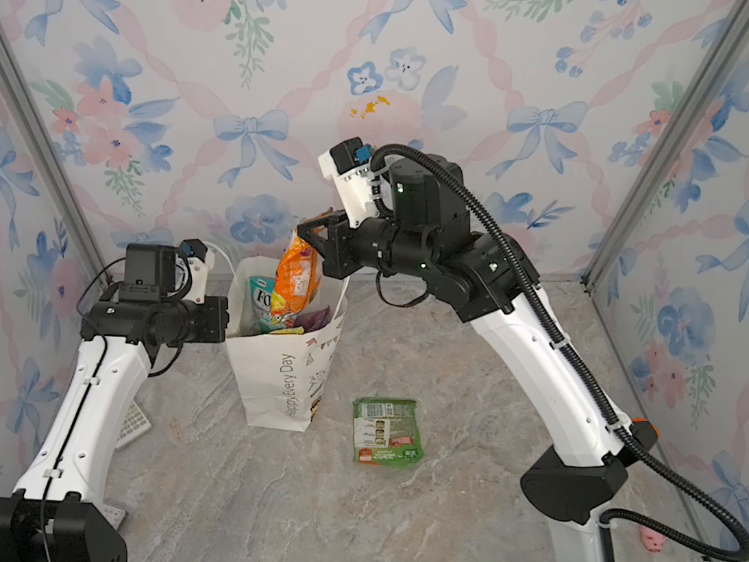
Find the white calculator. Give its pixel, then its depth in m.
(136, 423), 0.971 m
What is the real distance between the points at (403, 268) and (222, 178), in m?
0.631
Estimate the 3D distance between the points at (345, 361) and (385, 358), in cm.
8.5
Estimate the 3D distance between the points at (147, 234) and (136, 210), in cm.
6.8
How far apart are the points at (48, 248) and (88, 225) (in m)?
0.132
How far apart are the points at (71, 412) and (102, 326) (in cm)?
10.6
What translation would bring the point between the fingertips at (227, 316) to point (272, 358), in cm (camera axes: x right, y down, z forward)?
7.4, 6.8, -1.2
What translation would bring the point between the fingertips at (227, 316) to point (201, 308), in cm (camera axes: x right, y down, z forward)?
-1.7, -0.9, -10.4
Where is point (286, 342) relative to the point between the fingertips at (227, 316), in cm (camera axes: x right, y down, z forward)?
9.7, 4.1, -3.4
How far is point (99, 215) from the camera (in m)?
1.131
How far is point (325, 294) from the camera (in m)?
1.206
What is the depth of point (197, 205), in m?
1.123
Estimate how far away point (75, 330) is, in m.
1.155
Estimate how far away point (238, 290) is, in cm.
87.5
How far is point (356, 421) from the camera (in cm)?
98.6
